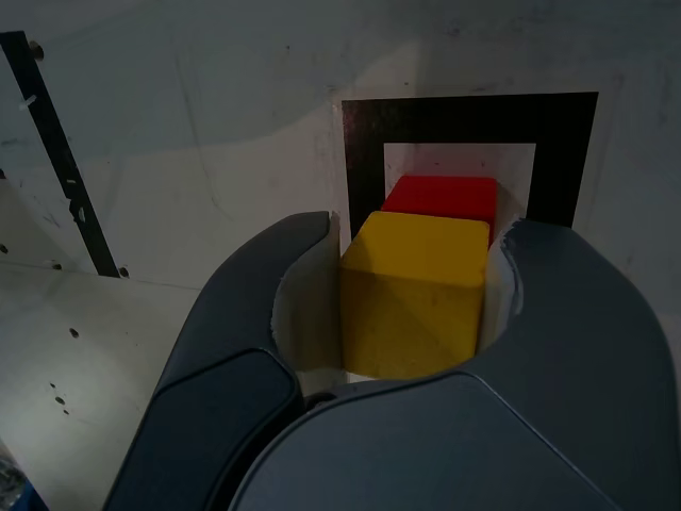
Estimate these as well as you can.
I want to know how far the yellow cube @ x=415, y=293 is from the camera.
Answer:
0.10 m
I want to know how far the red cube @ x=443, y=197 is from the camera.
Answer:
0.16 m
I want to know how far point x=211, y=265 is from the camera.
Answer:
0.25 m
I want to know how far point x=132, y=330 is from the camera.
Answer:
0.31 m
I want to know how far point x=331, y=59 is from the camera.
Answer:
0.17 m
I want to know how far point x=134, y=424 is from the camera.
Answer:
0.38 m
